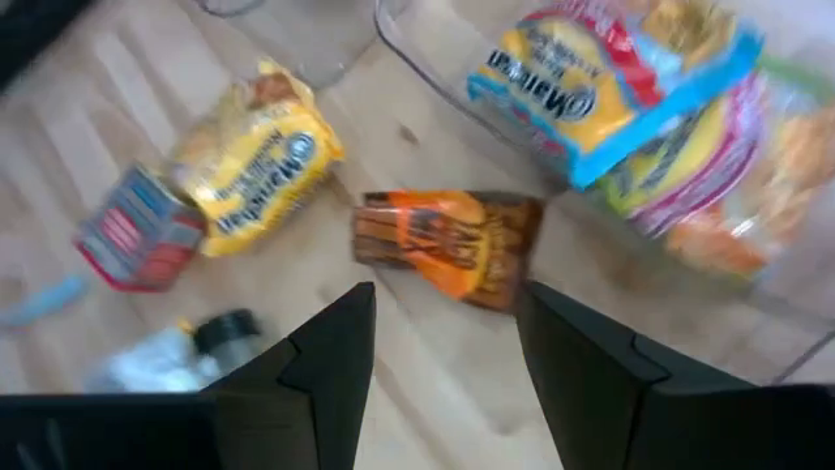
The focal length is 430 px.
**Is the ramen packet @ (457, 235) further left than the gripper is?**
nope

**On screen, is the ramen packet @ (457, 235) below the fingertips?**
nope

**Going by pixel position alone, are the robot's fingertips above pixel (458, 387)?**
yep

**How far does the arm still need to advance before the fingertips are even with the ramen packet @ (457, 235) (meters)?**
0.161 meters

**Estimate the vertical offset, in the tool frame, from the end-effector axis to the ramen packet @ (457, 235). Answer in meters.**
down 0.041 meters

